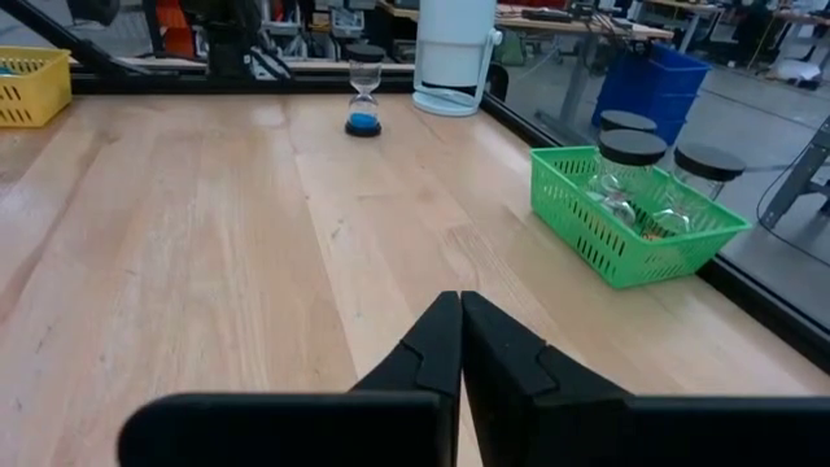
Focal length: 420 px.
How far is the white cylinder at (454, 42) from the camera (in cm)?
59.2
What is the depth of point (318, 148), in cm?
48.1
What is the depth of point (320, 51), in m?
2.06
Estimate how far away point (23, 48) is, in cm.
48.2
